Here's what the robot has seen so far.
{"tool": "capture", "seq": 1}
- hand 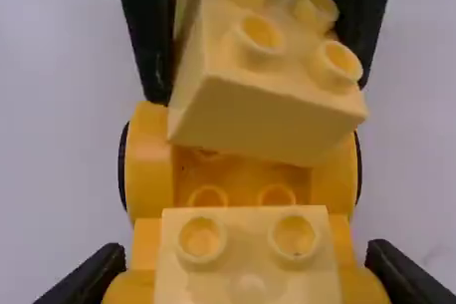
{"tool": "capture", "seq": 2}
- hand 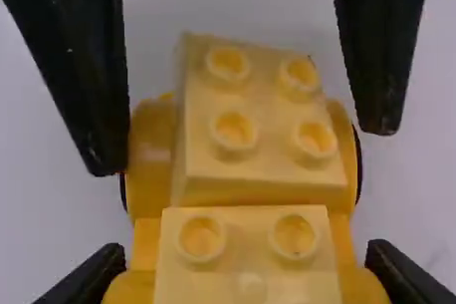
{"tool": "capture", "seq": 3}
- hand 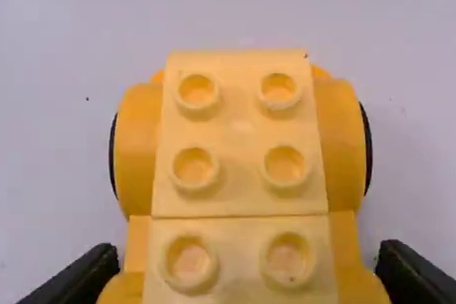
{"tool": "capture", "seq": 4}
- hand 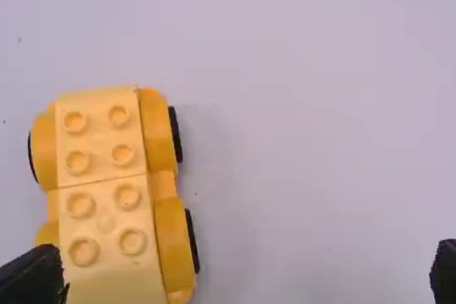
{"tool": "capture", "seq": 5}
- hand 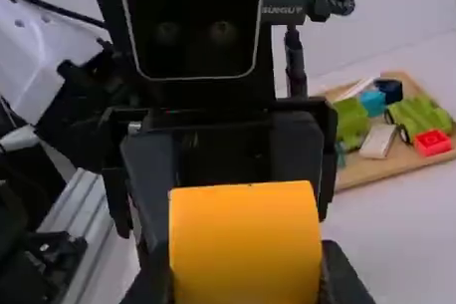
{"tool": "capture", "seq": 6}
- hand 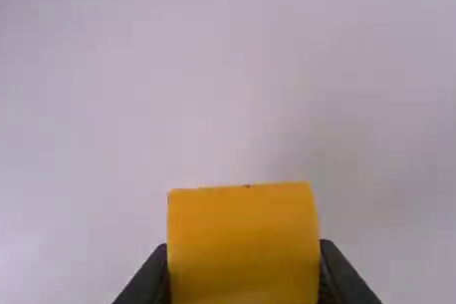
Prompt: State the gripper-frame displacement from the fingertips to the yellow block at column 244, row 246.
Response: 1 millimeter to the left, then 15 millimeters up, then 10 millimeters back

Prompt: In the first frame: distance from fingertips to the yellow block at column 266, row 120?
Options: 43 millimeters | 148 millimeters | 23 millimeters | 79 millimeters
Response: 43 millimeters

